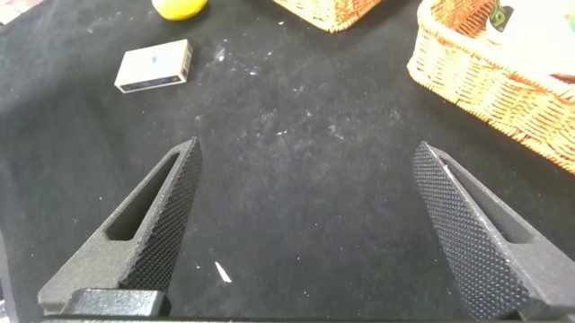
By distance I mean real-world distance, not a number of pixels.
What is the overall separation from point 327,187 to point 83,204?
275 mm

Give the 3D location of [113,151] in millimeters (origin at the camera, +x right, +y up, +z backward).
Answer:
(-209, 16, -353)

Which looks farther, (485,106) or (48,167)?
(48,167)

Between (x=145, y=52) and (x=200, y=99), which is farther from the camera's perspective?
(x=145, y=52)

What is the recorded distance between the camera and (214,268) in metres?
0.26

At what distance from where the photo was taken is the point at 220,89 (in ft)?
1.19

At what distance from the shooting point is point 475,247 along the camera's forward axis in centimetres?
8.9

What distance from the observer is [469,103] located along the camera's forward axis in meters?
0.27

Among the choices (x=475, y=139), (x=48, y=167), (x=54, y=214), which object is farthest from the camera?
(x=48, y=167)

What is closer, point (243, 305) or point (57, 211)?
point (243, 305)

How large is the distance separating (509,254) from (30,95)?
59.5 centimetres

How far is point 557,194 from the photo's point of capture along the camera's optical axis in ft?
0.74

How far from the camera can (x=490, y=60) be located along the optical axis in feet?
0.73

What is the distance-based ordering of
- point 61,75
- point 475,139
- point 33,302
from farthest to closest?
point 61,75
point 33,302
point 475,139

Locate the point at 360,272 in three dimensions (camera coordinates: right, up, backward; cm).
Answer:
(6.0, -8.6, -23.3)

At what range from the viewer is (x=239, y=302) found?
0.799ft

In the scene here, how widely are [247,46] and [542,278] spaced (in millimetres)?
384

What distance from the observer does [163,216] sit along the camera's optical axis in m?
0.09

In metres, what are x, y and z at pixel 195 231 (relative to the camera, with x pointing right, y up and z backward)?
(-0.088, -0.065, -0.283)

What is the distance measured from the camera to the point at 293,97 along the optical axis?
0.33m

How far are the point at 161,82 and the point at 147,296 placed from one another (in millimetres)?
368

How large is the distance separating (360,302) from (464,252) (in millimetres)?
151

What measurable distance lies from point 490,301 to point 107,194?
1.168 feet
